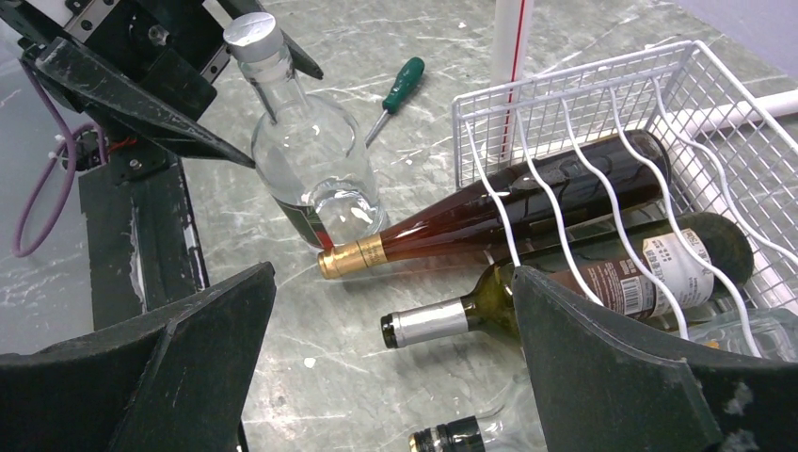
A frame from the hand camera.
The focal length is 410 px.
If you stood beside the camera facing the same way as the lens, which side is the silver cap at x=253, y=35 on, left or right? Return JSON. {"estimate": "left"}
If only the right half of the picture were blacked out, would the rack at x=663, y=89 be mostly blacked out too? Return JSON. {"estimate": "yes"}
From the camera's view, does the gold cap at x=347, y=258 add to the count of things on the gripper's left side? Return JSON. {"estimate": "yes"}
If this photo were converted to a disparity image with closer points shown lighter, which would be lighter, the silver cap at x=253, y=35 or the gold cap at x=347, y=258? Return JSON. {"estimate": "the silver cap"}
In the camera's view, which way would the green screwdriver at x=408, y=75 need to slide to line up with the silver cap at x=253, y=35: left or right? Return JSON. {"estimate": "left"}
